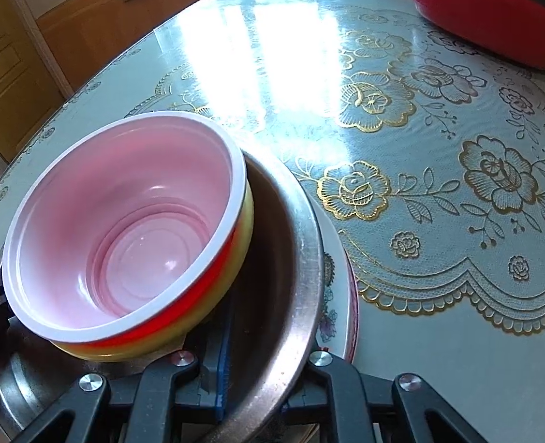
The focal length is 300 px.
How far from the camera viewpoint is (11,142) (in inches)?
64.84

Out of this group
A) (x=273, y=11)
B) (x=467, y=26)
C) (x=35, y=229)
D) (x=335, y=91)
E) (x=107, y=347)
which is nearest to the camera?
(x=107, y=347)

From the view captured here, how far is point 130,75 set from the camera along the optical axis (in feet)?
1.330

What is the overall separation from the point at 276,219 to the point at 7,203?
1.284 feet

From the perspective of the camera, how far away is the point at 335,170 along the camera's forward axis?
22.6 cm

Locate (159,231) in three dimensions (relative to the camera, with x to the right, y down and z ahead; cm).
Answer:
(-5.9, 0.5, 14.6)

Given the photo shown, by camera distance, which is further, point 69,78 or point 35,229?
point 69,78

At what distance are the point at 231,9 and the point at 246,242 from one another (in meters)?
0.657

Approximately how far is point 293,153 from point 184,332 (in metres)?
0.185

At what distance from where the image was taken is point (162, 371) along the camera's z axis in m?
0.071

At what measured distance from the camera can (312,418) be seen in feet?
0.229

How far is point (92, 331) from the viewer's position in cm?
7.2

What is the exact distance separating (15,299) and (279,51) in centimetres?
40.6

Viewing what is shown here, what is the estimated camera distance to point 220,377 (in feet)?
0.244

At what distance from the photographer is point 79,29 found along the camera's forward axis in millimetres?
1463

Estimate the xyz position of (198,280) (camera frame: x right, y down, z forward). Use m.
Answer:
(-0.022, 0.018, 0.087)

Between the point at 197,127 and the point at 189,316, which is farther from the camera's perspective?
the point at 197,127

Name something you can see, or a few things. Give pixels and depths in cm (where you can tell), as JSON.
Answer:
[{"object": "flowered plate", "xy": [339, 295], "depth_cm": 11.8}, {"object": "red lidded pot", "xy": [492, 15]}]
